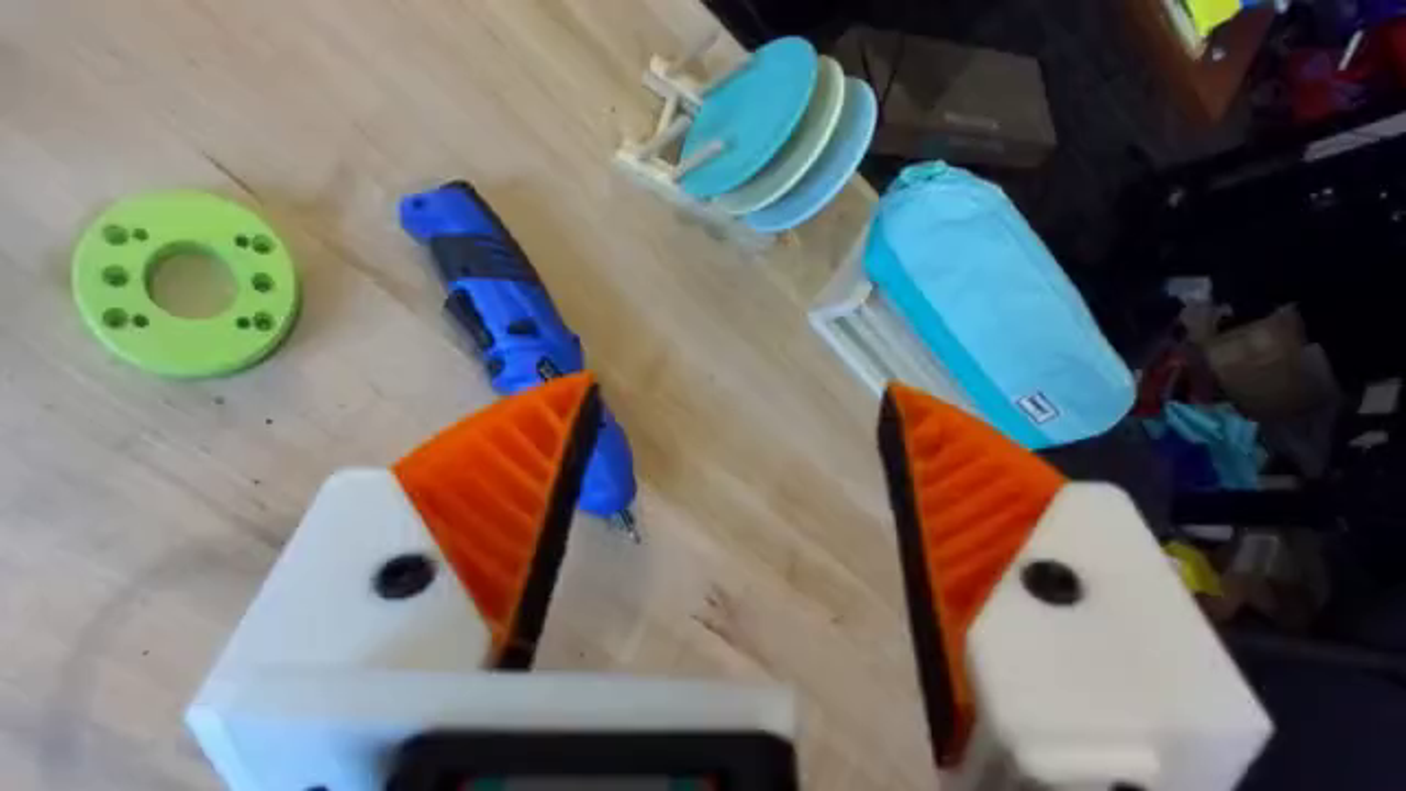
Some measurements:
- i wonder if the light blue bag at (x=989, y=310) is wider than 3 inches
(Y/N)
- Y
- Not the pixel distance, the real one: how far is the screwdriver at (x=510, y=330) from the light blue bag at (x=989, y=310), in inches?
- Close to 12.2 inches.
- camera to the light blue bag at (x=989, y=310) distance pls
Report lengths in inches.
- Approximately 21.0 inches.
